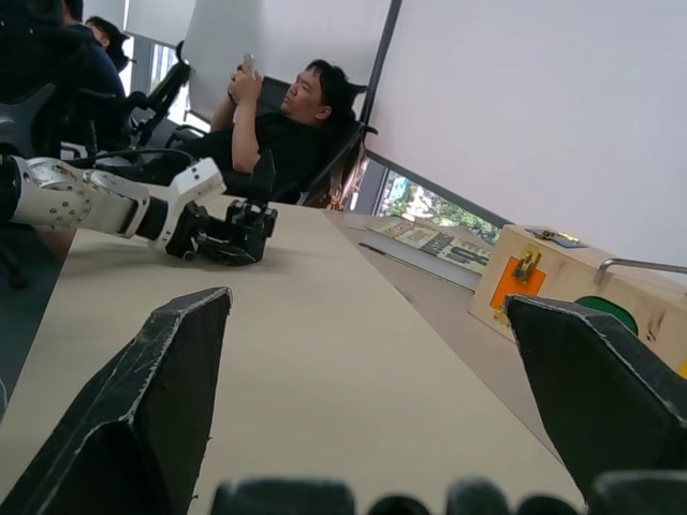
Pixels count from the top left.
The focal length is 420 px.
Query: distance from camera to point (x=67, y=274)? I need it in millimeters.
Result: 403mm.
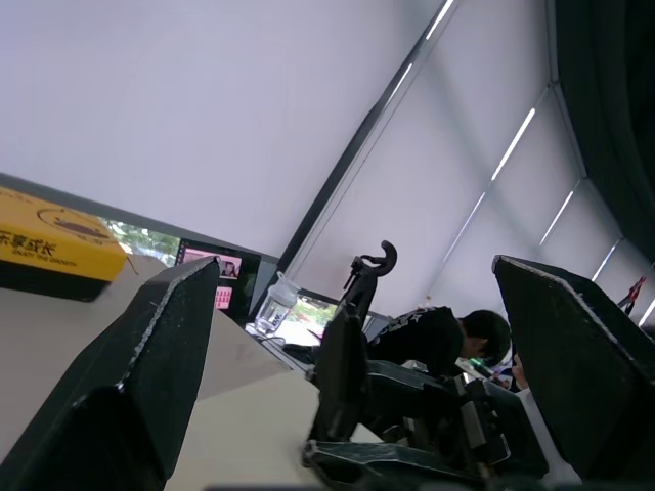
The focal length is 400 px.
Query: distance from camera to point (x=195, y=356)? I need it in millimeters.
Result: 85mm.
